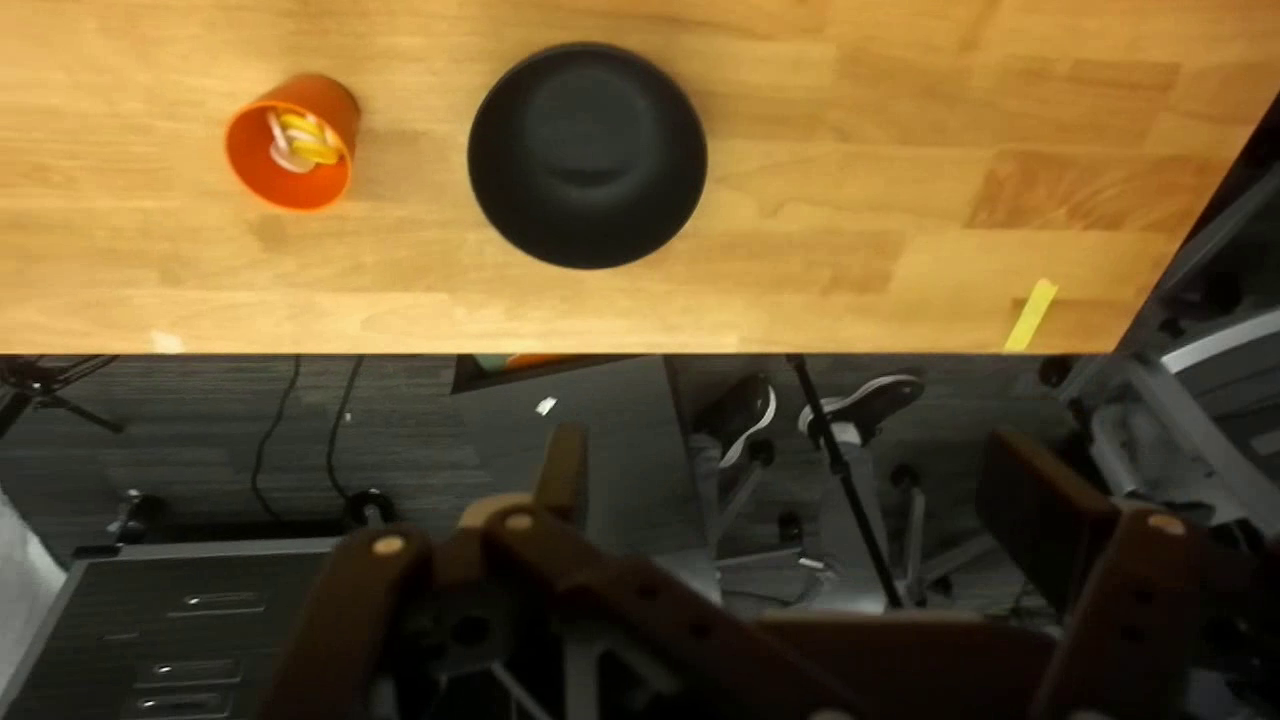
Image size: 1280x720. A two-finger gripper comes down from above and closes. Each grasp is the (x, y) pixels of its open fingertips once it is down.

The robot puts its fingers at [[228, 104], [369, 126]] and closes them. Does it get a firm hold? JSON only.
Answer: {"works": true}

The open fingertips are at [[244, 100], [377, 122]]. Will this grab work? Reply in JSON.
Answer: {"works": true}

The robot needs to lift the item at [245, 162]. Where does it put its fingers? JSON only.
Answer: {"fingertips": [[249, 80], [369, 159]]}

